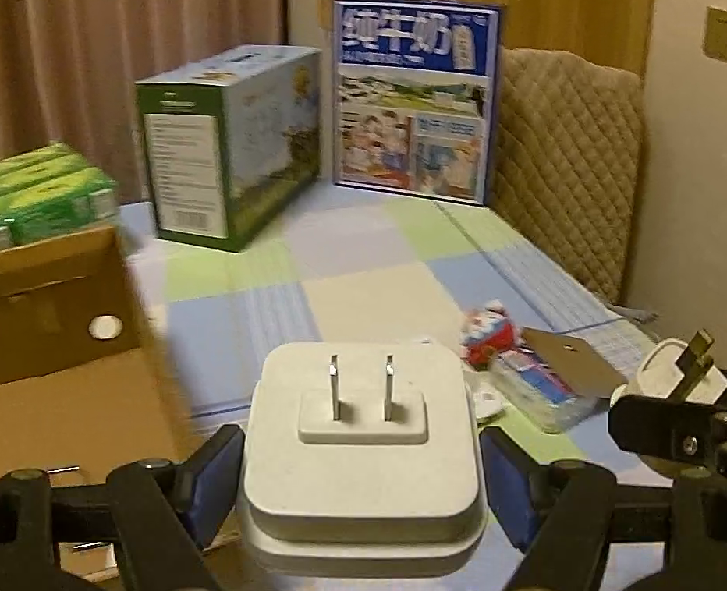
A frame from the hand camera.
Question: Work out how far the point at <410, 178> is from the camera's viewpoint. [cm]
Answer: approximately 81.1 cm

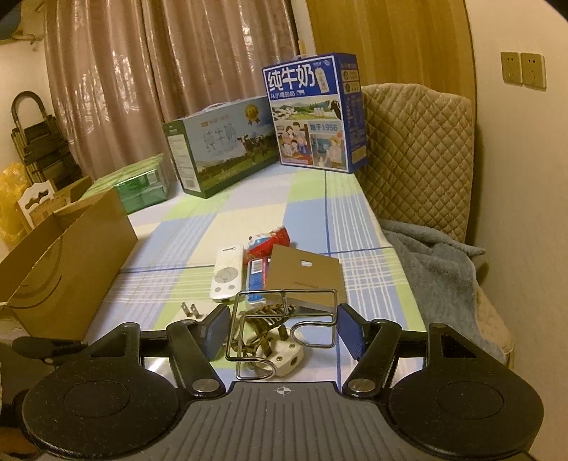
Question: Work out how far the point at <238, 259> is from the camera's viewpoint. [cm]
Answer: approximately 36.6 cm

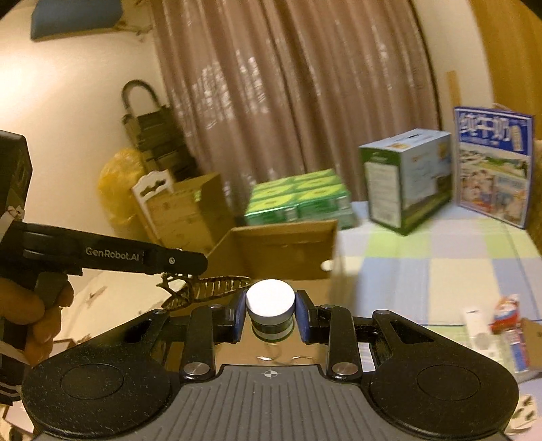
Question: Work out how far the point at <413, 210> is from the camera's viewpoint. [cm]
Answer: approximately 52.5 cm

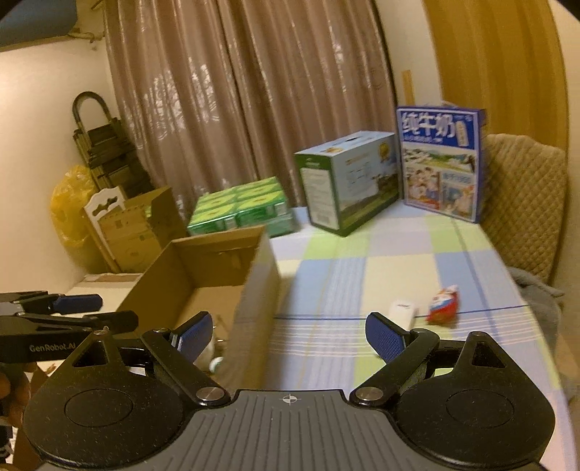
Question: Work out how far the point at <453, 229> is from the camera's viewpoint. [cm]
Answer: approximately 56.8 cm

